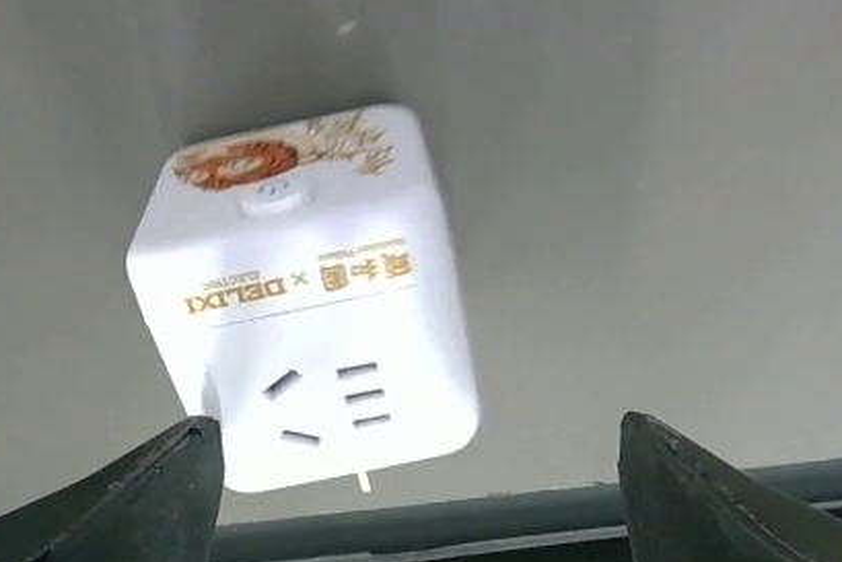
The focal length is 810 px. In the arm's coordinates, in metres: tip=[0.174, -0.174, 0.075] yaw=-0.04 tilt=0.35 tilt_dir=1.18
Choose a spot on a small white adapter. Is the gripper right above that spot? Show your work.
Small white adapter: pixel (293, 264)
Going straight down, the gripper lands at: (414, 413)
Offset right in the image ≈ -0.020 m
Offset up in the image ≈ 0.034 m
Image right, in the arm's axes = (cos(yaw), sin(yaw)) = (cos(-0.04), sin(-0.04)) = (0.999, -0.040)
Image up, in the arm's axes = (-sin(yaw), cos(yaw)) = (0.040, 0.999)
Move = offset right × image right + offset up × image up = -0.020 × (0.999, -0.040) + 0.034 × (0.040, 0.999) = (-0.019, 0.035) m
New position = tip + move = (0.174, -0.174) + (-0.019, 0.035) = (0.155, -0.139) m
Length of the move = √((-0.019)² + 0.035²) = 0.040 m
Lined up (within 0.02 m)? 0.040 ≥ 0.02, so no
